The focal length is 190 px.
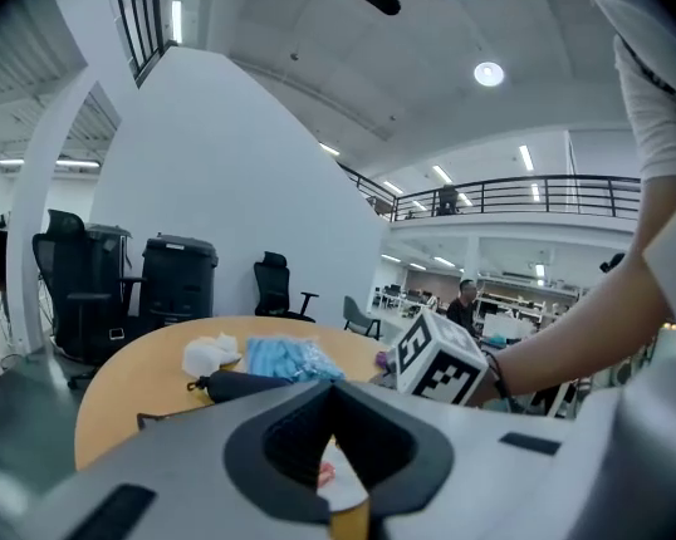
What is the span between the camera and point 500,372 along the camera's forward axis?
150mm

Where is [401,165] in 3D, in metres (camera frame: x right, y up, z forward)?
(1.609, 2.699, 4.443)

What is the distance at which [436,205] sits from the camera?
424.5 cm

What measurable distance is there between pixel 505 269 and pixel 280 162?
5.37 meters

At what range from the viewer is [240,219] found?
6.291 feet

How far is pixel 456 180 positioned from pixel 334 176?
3.59 metres

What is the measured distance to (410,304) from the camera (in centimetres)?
529.8

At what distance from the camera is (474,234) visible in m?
3.27

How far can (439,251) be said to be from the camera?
484.4cm

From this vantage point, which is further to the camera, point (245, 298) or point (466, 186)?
point (466, 186)

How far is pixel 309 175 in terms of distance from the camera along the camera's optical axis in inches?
95.83

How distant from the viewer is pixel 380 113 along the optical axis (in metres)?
3.76

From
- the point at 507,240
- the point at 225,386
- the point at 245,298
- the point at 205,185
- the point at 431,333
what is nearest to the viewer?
the point at 431,333

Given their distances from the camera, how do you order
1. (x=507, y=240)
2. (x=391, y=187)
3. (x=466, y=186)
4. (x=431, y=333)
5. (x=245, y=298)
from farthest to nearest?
(x=391, y=187), (x=466, y=186), (x=507, y=240), (x=245, y=298), (x=431, y=333)

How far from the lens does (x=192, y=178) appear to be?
154.5cm

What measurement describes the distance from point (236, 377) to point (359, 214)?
312.9 centimetres

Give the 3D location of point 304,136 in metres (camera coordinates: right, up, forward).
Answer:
(-0.443, 1.838, 2.307)

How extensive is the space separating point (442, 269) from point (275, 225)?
16.501 feet

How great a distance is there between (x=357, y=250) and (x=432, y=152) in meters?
3.30

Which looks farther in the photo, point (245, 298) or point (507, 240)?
point (507, 240)

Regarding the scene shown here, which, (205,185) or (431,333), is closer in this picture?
(431,333)

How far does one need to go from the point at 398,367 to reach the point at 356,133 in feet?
17.87

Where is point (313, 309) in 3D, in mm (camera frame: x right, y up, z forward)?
(-355, -570, 2670)
